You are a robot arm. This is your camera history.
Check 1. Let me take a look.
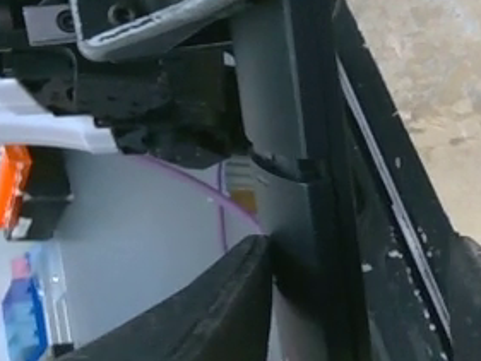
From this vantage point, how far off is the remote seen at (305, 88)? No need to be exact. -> 5 inches
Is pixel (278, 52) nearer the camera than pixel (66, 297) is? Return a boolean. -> true
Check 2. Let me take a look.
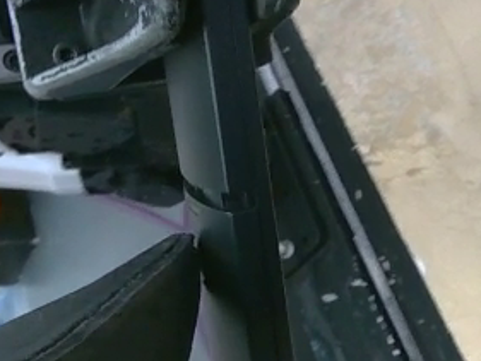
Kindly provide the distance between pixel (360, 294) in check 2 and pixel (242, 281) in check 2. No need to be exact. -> 12 inches
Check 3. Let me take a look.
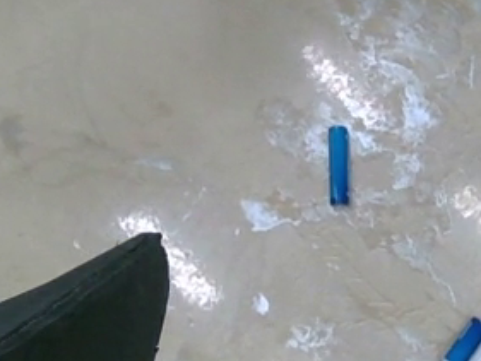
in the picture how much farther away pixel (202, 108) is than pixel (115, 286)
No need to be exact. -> 11 inches
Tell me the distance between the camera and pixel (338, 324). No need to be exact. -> 14 inches
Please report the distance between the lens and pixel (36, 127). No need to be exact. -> 17 inches
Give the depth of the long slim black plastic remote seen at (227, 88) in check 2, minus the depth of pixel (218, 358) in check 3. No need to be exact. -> -9 inches
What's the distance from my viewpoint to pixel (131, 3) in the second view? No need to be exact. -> 5 inches
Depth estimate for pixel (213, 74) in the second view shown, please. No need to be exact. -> 5 inches
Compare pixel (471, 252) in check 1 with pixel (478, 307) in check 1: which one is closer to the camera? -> pixel (478, 307) in check 1
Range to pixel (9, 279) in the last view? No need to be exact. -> 16 inches
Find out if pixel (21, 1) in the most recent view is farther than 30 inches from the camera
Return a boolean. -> false
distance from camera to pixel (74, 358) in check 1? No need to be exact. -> 3 inches
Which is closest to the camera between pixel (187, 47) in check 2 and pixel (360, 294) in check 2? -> pixel (187, 47) in check 2
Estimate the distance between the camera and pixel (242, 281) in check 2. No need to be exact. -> 5 inches
